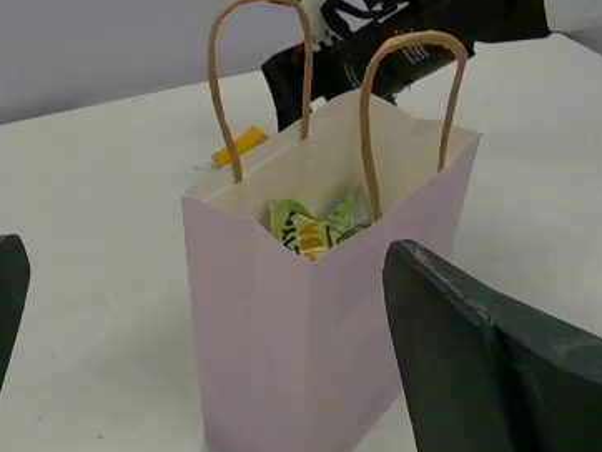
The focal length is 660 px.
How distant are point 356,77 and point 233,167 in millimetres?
220

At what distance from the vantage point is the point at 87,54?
2.399 feet

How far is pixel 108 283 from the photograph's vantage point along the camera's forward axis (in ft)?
1.80

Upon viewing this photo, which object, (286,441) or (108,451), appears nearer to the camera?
(286,441)

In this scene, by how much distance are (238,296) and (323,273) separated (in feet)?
0.19

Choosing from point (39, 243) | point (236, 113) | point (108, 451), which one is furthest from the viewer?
point (236, 113)

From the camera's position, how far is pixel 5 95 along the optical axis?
2.349ft

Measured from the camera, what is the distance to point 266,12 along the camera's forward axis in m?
0.81

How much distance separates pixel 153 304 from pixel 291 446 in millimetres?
207

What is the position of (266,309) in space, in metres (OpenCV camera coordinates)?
(-0.017, 0.041, 0.322)

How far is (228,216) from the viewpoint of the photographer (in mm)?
310

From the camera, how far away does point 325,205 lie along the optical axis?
0.43 m

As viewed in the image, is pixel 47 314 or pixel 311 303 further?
pixel 47 314

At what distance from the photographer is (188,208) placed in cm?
32.2

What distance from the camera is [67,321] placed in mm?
514

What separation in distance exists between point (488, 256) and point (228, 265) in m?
0.34

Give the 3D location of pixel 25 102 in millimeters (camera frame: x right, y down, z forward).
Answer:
(-324, -146, 732)

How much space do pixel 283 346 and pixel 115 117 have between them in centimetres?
49.8

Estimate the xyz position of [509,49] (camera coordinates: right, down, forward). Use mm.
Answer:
(284, -243, 913)

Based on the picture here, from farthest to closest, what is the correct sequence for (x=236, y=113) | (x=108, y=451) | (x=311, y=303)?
(x=236, y=113) → (x=108, y=451) → (x=311, y=303)

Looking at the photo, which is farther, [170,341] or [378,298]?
[170,341]

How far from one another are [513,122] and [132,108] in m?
0.44

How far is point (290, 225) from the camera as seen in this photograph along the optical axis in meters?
0.41
